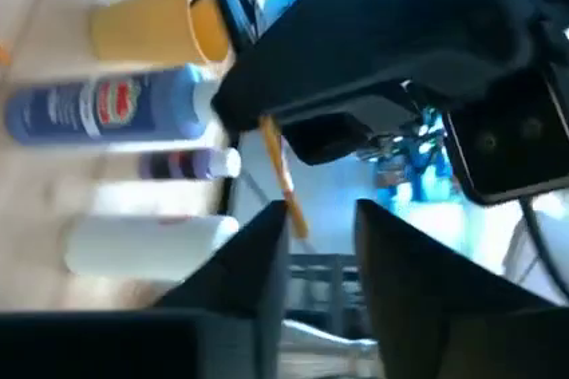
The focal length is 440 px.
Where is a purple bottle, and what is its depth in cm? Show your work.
Position in the image: (145, 106)
Edge pixels: (110, 77), (115, 141)
Apparent size = √((115 - 110)² + (141 - 77)²) = 64 px
Actual size ≈ 4.1 cm
Distance from the camera = focal length × actual size / apparent size = 440 × 4.1 / 64 = 28.2 cm
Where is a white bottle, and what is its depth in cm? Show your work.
Position in the image: (129, 245)
Edge pixels: (151, 217), (151, 279)
Apparent size = 279 - 217 = 62 px
Actual size ≈ 4.6 cm
Distance from the camera = focal length × actual size / apparent size = 440 × 4.6 / 62 = 32.6 cm
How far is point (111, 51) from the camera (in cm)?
38.6
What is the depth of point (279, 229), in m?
0.087
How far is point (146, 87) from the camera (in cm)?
26.8
